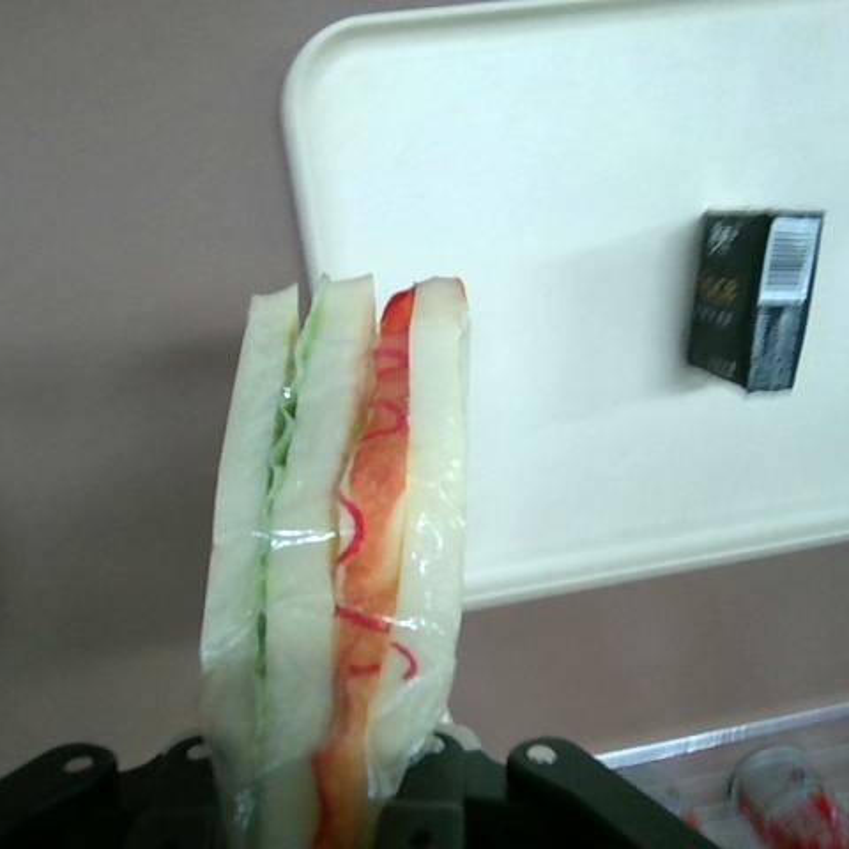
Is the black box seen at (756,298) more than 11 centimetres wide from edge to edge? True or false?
False
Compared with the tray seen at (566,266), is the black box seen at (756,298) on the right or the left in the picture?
Right
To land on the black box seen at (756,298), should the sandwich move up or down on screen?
Up
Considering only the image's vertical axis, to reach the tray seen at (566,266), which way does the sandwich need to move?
Up
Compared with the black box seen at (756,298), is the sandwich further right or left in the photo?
Left
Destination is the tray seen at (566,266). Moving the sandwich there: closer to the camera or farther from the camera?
Farther
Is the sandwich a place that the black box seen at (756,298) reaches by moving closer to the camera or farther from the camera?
Closer
